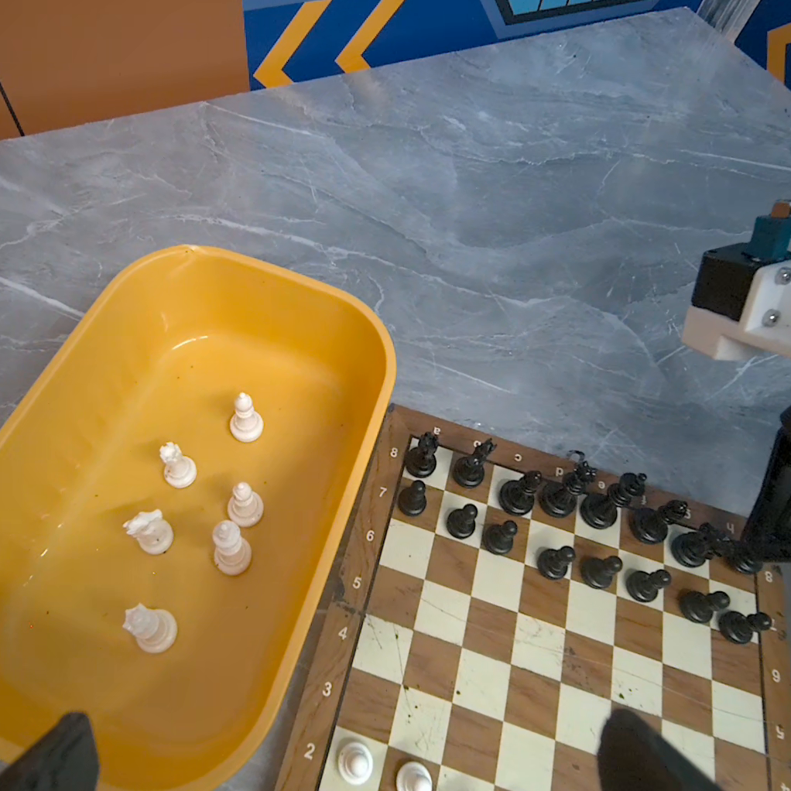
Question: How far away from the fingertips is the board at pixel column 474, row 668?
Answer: roughly 186mm

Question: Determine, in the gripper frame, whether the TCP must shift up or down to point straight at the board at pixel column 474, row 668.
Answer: down

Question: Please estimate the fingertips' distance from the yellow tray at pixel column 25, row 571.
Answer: roughly 245mm

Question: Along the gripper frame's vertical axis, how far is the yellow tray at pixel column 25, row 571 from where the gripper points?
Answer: down: 90mm

